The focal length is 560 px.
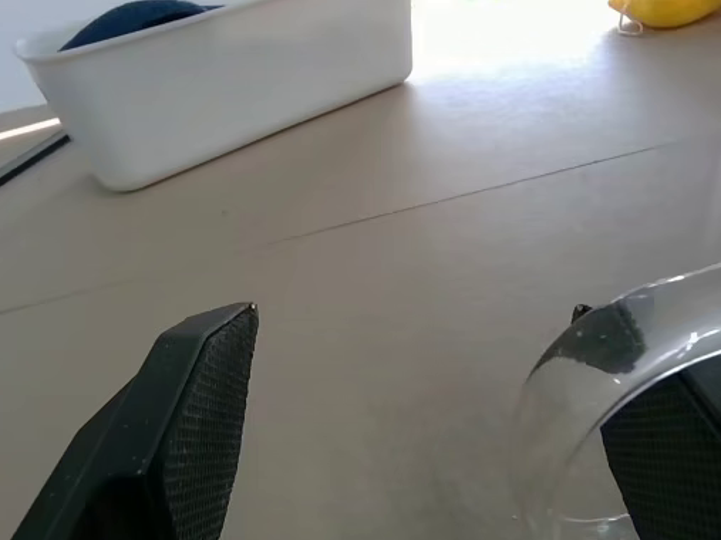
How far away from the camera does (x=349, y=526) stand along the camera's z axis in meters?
0.131

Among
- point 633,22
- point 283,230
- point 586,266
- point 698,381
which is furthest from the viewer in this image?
point 633,22

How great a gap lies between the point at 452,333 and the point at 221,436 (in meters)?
0.117

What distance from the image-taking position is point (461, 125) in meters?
0.327

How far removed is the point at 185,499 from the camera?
0.064 m

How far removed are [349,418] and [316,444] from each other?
1.2 centimetres

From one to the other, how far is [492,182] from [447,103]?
117 mm

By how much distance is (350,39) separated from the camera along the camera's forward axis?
1.218ft

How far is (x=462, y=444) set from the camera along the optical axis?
0.145 meters

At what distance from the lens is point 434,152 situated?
30.4cm

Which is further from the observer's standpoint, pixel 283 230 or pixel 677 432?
pixel 283 230

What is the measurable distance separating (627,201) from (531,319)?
8.7cm

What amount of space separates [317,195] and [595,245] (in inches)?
5.37

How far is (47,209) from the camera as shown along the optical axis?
332mm

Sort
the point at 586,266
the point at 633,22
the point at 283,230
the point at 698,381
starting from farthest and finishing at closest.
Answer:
1. the point at 633,22
2. the point at 283,230
3. the point at 586,266
4. the point at 698,381

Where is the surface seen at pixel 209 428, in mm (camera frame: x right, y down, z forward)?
(-20, 21, 72)

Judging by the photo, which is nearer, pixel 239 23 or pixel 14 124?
pixel 239 23

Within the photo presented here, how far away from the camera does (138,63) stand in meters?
0.297

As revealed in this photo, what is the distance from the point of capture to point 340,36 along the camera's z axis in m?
0.365

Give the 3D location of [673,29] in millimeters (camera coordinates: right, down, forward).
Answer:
(224, -173, 403)

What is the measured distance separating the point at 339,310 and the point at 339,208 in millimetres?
80

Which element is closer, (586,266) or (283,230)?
(586,266)

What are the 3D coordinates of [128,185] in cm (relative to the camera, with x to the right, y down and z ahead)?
(-13.5, -4.9, 32.8)
